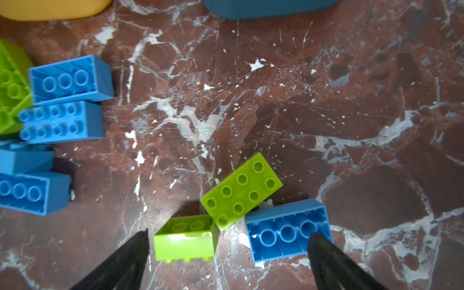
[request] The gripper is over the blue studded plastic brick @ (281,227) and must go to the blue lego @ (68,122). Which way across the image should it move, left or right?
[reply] Left.
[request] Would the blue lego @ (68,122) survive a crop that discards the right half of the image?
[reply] Yes.
